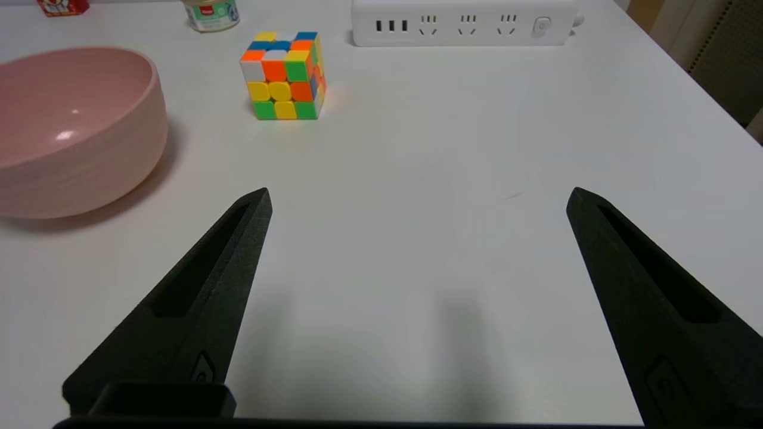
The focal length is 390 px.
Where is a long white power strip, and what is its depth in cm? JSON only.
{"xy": [464, 22], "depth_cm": 41.6}
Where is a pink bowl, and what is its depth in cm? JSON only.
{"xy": [71, 128], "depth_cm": 31.8}
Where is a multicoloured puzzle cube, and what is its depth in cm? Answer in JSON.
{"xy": [285, 74], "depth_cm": 31.7}
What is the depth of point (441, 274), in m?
0.236
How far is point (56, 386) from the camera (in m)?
0.198
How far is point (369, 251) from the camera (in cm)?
25.0
